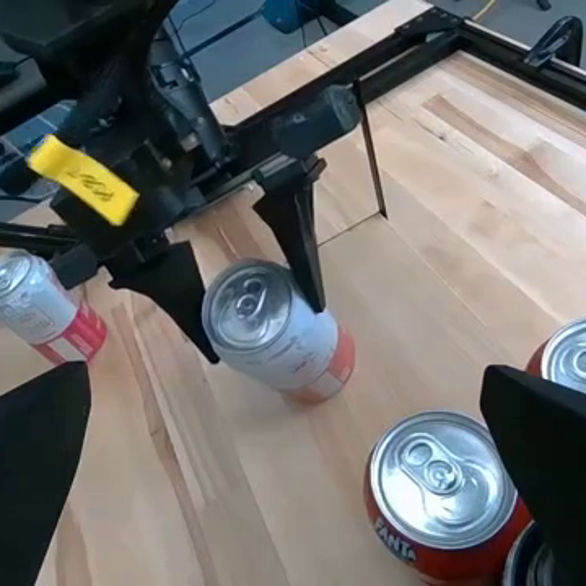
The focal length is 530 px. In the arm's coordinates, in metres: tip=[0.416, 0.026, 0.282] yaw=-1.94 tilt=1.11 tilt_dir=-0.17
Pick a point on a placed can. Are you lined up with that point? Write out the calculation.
Placed can: at (284, 342)
Spot straight below the gripper: (400, 548)
Offset right in the image ≈ -0.044 m
Offset up in the image ≈ 0.110 m
Image right, in the arm's axes = (cos(yaw), sin(yaw)) = (cos(-1.94), sin(-1.94)) = (-0.361, -0.933)
Image up, in the arm's axes = (-sin(yaw), cos(yaw)) = (0.933, -0.361)
Move = offset right × image right + offset up × image up = -0.044 × (-0.361, -0.933) + 0.110 × (0.933, -0.361) = (0.119, 0.001) m
Goal = tip + move = (0.416, 0.026) + (0.119, 0.001) = (0.535, 0.027) m
Length of the move = √(0.119² + 0.001²) = 0.119 m
Lined up (within 0.02 m)? 0.119 ≥ 0.02, so no
